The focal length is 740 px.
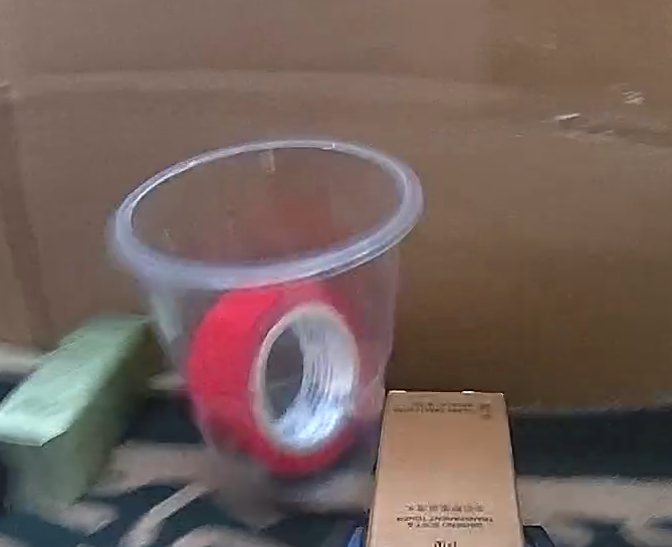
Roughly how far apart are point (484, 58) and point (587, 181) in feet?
0.133

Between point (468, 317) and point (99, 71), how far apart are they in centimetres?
12.4

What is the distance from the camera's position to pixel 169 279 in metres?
0.148

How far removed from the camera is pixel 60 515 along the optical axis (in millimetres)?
172

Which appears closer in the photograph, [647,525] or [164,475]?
[647,525]

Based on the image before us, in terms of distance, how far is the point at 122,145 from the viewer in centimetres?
20.4

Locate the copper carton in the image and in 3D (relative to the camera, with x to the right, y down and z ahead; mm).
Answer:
(445,546), at (18, 46, 119)

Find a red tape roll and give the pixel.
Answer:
(284, 377)

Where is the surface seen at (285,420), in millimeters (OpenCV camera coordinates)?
(-12, 33, 166)

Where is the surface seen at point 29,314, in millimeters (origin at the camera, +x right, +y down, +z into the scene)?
(-106, 12, 242)

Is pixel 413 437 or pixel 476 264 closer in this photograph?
pixel 413 437

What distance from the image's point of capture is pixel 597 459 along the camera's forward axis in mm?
188

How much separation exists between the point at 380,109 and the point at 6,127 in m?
0.114

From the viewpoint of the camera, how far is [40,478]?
177 millimetres

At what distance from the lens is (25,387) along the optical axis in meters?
0.185

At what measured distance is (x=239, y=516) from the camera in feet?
0.571

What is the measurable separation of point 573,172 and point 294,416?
9.1 cm

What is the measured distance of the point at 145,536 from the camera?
0.549 feet

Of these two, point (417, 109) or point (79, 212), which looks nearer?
point (417, 109)
